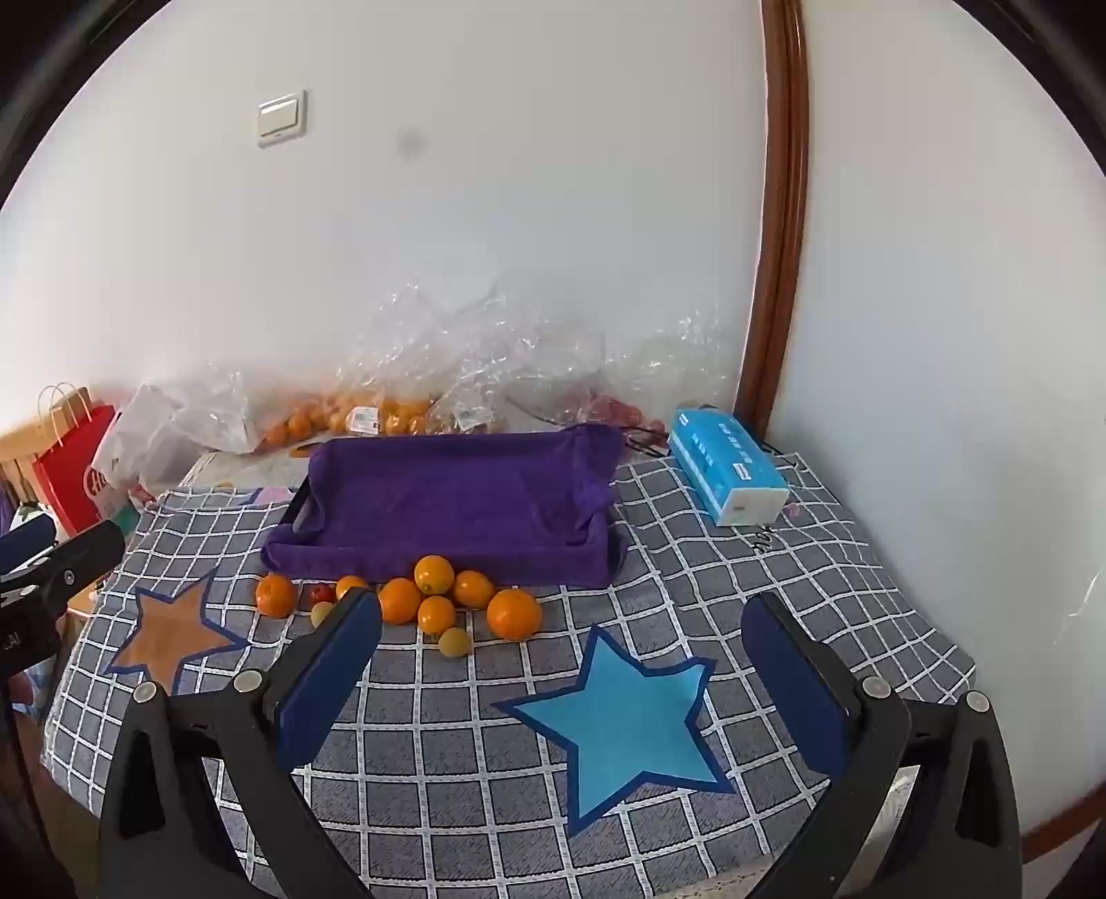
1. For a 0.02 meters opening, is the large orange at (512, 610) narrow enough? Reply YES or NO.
NO.
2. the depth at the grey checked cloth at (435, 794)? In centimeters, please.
21.0 centimeters.
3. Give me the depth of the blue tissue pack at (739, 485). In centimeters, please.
40.7 centimeters.
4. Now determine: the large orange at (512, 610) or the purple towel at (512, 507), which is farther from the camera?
The purple towel.
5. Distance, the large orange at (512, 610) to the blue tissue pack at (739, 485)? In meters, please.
0.254 meters.
